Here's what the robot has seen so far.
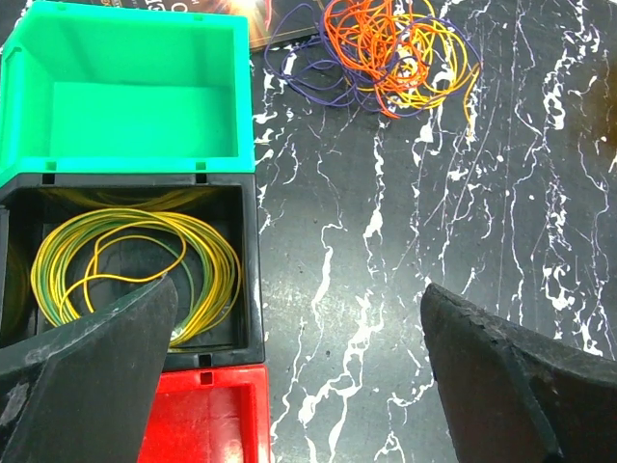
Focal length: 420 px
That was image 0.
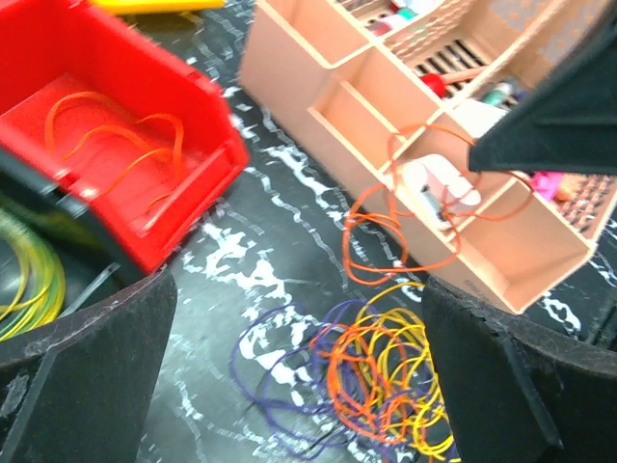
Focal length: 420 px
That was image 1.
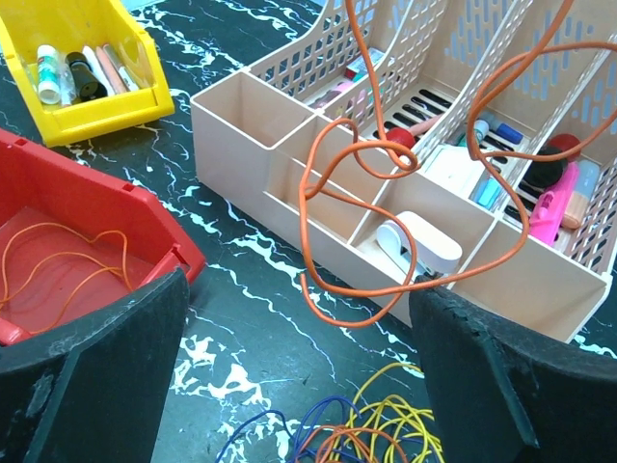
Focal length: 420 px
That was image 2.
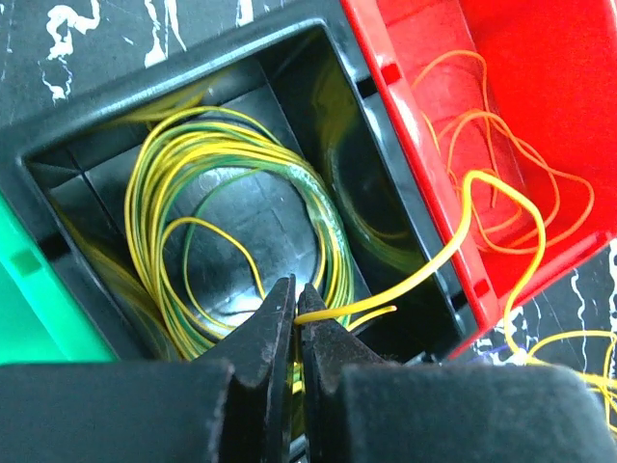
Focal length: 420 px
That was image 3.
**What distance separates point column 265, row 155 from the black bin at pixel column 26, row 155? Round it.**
about 10 centimetres

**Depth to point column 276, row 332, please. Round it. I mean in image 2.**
about 31 centimetres

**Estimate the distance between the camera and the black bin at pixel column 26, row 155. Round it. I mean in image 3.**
about 11 centimetres

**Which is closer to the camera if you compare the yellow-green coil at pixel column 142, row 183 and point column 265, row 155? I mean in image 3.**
the yellow-green coil at pixel column 142, row 183

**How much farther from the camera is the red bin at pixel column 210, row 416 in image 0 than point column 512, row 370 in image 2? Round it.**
22 centimetres

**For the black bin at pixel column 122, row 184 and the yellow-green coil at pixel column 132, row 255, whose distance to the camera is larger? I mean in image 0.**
the yellow-green coil

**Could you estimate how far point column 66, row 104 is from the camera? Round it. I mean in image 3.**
about 12 centimetres

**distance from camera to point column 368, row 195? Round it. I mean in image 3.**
about 18 centimetres

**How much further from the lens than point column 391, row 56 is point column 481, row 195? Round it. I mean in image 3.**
about 11 centimetres

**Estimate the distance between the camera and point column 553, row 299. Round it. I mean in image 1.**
about 41 centimetres

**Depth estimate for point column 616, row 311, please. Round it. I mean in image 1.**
about 44 centimetres

